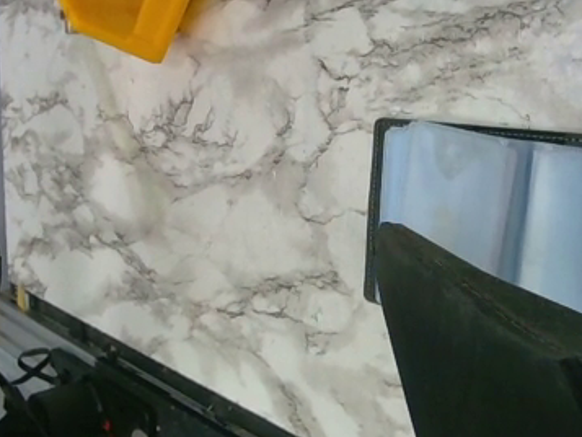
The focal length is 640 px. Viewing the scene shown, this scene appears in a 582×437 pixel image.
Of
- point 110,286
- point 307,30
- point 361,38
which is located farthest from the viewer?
point 110,286

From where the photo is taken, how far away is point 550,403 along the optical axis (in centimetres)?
7.9

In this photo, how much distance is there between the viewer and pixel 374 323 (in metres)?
0.386

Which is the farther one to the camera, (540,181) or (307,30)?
(307,30)

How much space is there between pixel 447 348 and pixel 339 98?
0.283 metres

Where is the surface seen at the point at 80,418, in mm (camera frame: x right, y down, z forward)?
(-197, 187, 600)

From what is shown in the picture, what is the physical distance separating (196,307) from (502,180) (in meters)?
0.277

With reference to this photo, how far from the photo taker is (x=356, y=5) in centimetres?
36.1

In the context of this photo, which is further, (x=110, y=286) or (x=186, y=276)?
(x=110, y=286)

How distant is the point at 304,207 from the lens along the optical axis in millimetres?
412

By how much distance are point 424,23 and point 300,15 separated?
8.9 centimetres

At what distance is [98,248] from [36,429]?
0.556 ft

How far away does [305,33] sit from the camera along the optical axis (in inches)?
15.35

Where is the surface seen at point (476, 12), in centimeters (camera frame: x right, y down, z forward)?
(8.9, -10.0, 31.3)

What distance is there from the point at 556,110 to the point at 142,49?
0.280m

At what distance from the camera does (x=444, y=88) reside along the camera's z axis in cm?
33.2

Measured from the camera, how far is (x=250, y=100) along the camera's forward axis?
0.432m

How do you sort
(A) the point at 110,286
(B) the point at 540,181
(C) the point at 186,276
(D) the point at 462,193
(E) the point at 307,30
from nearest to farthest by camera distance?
(B) the point at 540,181, (D) the point at 462,193, (E) the point at 307,30, (C) the point at 186,276, (A) the point at 110,286

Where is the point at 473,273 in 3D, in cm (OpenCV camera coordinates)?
(3.0, 0.9, 11.4)

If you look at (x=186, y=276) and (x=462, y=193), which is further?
(x=186, y=276)

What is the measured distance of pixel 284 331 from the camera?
440 mm

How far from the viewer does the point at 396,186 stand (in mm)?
348

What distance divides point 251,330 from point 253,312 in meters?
0.014
